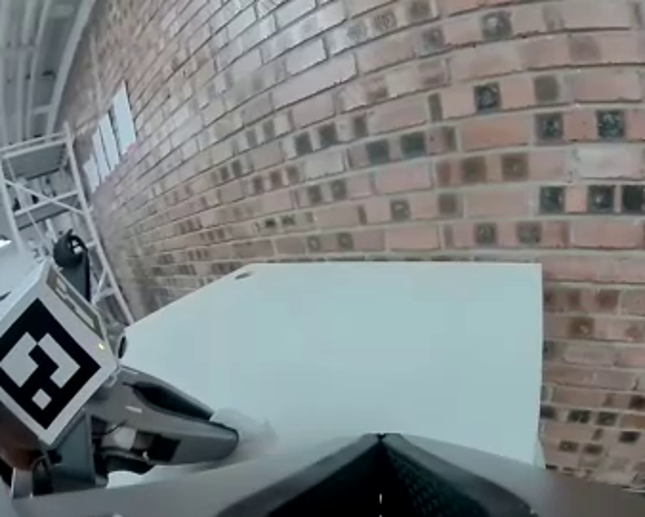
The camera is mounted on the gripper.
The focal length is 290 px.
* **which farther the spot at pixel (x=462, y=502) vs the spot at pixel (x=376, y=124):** spot at pixel (x=376, y=124)
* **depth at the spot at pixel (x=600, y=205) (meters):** 0.33
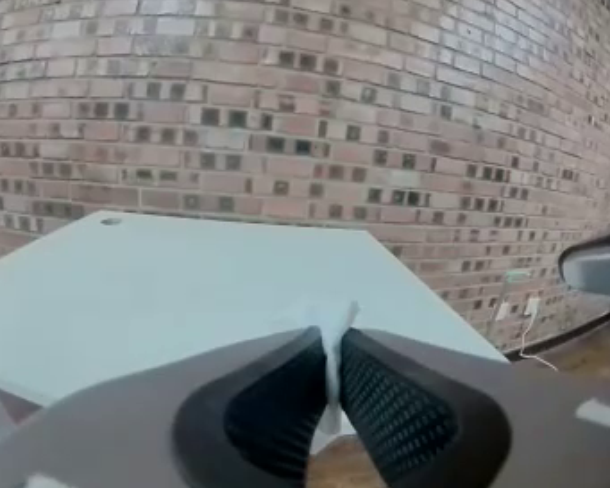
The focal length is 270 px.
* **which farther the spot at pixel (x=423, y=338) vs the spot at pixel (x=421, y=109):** spot at pixel (x=421, y=109)
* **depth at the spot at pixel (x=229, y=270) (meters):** 0.48
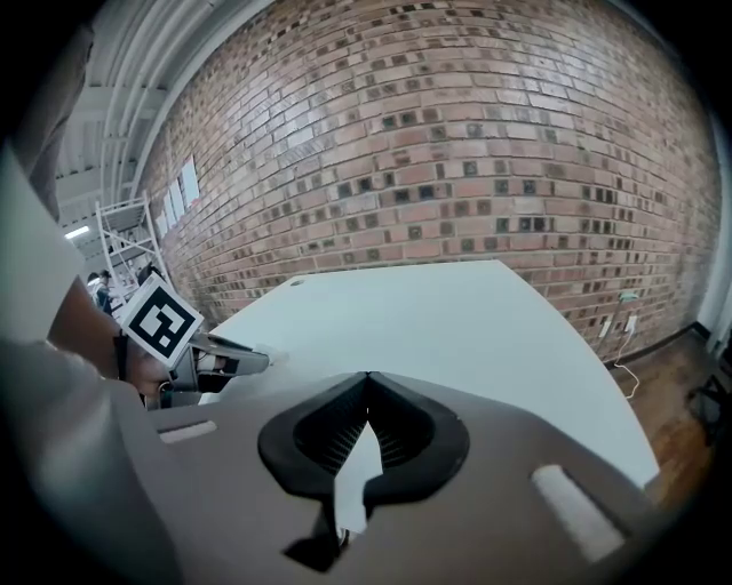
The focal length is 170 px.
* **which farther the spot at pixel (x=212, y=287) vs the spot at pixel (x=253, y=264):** spot at pixel (x=212, y=287)
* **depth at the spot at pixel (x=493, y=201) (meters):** 0.43
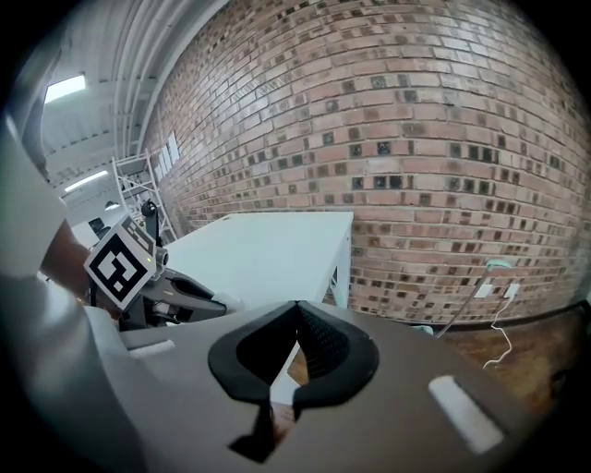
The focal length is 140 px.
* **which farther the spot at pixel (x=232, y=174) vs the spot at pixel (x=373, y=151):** spot at pixel (x=232, y=174)
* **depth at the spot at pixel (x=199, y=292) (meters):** 0.19
